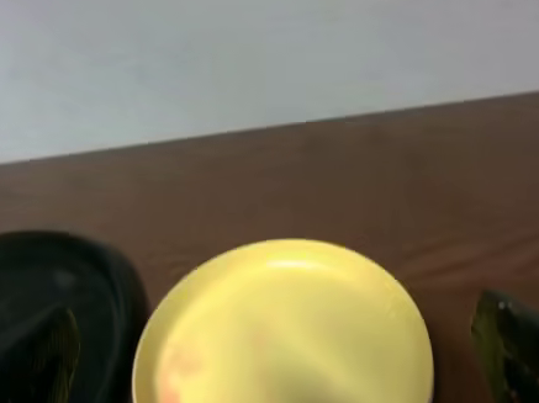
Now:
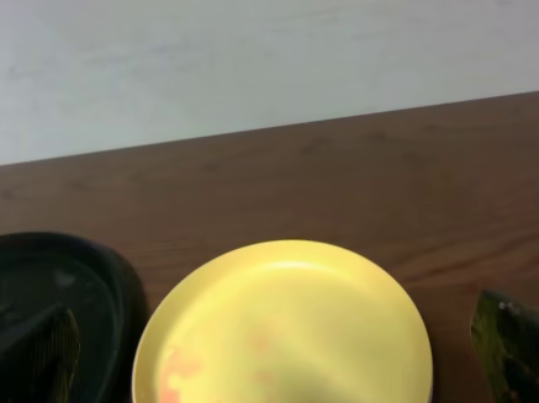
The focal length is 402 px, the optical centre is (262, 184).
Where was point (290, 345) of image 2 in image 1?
[291, 345]
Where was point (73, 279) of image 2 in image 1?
[73, 278]
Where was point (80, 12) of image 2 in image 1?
[80, 11]
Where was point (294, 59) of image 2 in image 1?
[294, 58]
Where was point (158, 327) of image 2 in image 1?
[159, 326]
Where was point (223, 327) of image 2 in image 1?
[224, 326]
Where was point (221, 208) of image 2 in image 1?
[221, 208]
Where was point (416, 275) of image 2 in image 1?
[416, 274]
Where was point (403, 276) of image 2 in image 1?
[404, 276]
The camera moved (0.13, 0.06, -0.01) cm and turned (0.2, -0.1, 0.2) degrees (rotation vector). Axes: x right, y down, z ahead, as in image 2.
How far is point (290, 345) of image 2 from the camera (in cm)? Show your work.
In image 1: (291, 345)
Lens distortion: small
Corrected for the turn = (291, 345) rotated by (-0.2, 0.1, -0.2) degrees = (292, 347)
Disparity in x = 292 - 290 = 2 px, too small to triangulate
Estimated depth ≈ 27.7 cm
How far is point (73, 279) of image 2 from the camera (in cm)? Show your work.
In image 1: (73, 278)
Lens distortion: small
Corrected for the turn = (73, 278) rotated by (-0.2, 0.1, -0.2) degrees = (74, 280)
Disparity in x = 74 - 73 = 1 px, too small to triangulate
Estimated depth ≈ 37.7 cm
